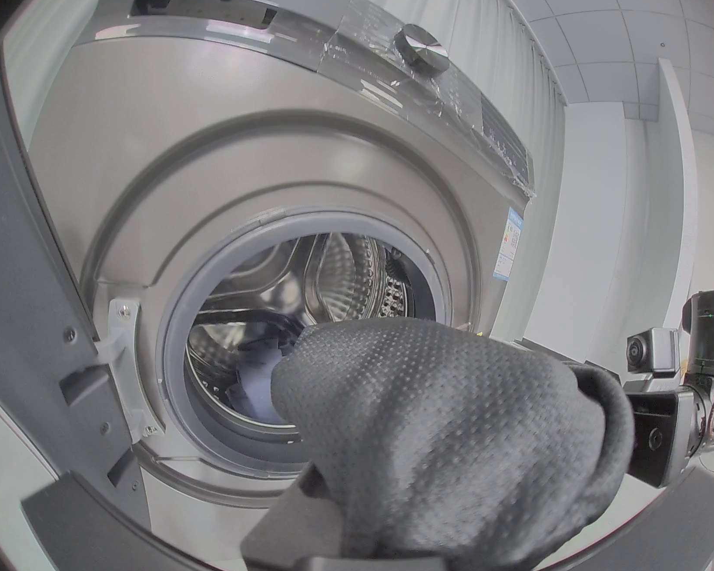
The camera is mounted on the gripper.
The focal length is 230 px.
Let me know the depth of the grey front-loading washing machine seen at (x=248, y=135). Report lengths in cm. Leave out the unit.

13.4

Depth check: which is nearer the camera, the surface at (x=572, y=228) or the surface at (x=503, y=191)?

surface at (x=503, y=191)

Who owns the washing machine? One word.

Unknown

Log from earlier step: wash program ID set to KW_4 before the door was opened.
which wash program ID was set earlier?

KW_4

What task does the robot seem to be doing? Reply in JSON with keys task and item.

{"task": "moving laundry into or out of a washing machine", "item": "dark grey textured cloth"}

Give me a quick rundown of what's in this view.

A silver-grey front-loading washer stands with its door open, showing a shiny metal drum with some light bluish-grey fabric inside. A dark grey textured cloth is bunched up in front of the opening, with black gripper parts near it. Pale curtains, white walls and a tiled ceiling are in the background.

